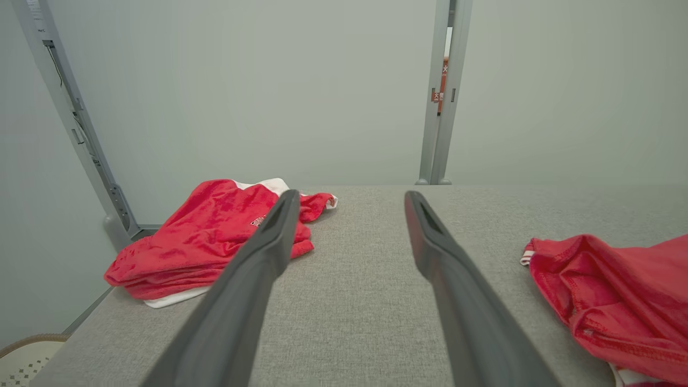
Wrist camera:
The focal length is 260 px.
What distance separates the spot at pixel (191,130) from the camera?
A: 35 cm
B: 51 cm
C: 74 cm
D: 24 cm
C: 74 cm

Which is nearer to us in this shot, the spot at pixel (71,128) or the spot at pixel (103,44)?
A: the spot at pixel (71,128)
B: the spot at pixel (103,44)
A: the spot at pixel (71,128)

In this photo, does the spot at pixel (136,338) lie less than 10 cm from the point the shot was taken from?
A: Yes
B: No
B: No

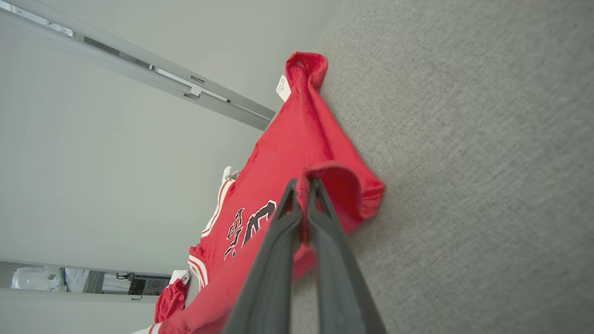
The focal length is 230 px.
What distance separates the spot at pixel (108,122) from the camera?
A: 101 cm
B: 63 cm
B: 63 cm

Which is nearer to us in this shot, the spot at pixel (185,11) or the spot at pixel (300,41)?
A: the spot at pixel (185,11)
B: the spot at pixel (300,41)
A: the spot at pixel (185,11)

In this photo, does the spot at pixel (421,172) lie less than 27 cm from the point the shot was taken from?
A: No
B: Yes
B: Yes

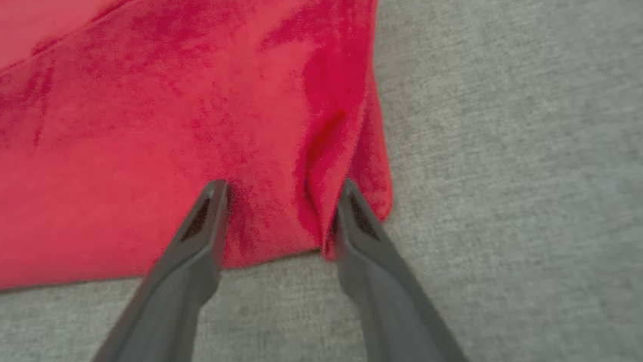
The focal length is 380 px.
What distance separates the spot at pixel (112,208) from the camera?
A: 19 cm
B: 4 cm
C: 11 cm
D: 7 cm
C: 11 cm

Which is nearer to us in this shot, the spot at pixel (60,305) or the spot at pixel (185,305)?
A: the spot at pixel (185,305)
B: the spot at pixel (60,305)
A: the spot at pixel (185,305)

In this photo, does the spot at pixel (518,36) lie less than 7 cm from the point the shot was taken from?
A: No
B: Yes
A: No

